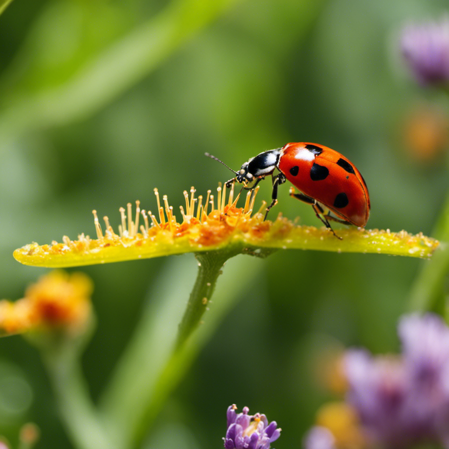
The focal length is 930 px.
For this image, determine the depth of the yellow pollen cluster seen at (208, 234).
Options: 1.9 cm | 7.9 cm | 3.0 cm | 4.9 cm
4.9 cm
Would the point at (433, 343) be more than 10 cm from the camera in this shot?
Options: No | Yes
No
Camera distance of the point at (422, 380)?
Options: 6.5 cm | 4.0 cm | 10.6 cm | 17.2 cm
6.5 cm
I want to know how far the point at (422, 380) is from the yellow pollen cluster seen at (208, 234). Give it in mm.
24 mm.
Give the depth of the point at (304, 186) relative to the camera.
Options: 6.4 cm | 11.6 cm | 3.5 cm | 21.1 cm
6.4 cm
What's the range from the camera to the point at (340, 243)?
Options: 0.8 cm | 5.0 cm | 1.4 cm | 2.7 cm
5.0 cm
